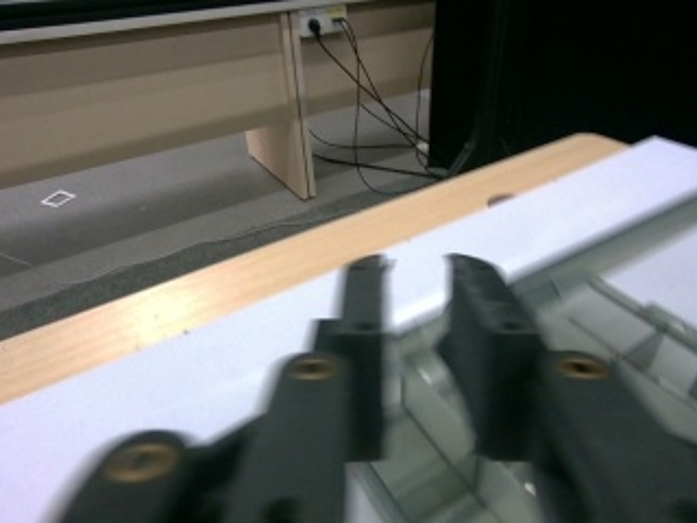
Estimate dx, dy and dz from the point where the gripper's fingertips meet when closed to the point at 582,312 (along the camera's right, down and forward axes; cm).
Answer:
(13.9, 2.6, 19.1)

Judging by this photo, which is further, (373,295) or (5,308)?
(5,308)

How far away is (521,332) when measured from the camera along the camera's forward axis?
0.076 meters

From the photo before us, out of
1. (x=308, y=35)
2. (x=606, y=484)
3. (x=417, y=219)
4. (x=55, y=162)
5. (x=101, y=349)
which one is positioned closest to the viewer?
(x=606, y=484)

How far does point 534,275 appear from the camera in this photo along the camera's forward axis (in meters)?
0.176

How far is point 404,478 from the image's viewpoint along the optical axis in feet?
0.688

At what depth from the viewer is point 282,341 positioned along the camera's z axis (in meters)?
0.335

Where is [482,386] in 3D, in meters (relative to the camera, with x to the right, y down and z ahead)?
(0.024, 0.022, 0.082)

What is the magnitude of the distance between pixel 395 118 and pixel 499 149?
804mm

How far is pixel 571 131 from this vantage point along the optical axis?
4.381ft

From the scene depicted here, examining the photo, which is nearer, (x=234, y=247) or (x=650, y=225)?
(x=650, y=225)

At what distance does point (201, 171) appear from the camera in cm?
216.3

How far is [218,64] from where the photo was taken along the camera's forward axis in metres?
1.486

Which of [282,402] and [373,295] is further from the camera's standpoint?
[373,295]

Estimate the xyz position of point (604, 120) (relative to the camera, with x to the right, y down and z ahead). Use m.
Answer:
(0.694, -0.381, 1.232)

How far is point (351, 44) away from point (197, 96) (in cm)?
56.7

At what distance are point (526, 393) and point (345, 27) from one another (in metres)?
1.729

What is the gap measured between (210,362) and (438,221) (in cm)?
27.2

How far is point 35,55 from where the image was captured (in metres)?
1.245

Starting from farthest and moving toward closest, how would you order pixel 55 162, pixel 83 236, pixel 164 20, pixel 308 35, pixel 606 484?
1. pixel 83 236
2. pixel 308 35
3. pixel 55 162
4. pixel 164 20
5. pixel 606 484

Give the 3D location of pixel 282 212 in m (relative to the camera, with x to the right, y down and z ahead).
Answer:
(-0.247, -0.185, 1.811)

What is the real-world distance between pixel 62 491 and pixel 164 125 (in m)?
1.422

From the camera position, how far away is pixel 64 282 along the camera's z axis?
5.013 ft

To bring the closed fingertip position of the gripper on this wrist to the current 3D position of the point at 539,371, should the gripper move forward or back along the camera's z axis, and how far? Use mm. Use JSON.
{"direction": "back", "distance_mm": 40}

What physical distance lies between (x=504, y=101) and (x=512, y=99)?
3.7 cm

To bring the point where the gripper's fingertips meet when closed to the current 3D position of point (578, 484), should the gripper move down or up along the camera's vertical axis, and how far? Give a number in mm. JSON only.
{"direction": "down", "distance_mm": 20}

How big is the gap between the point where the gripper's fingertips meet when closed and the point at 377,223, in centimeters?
38.5
